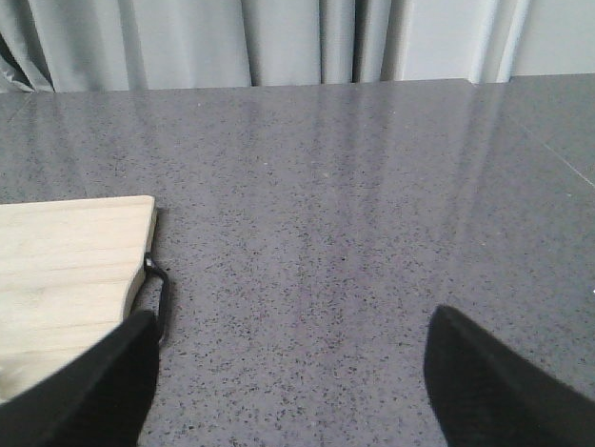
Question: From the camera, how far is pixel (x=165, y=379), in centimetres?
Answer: It's about 31.3 centimetres away.

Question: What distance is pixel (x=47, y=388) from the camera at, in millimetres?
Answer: 79 millimetres, roughly.

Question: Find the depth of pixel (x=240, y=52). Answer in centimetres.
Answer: Roughly 70.7 centimetres.

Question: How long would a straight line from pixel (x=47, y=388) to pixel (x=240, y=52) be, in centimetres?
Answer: roughly 69.2 centimetres

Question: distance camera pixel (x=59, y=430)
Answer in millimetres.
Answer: Close to 69 millimetres.

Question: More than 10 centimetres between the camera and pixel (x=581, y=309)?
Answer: yes

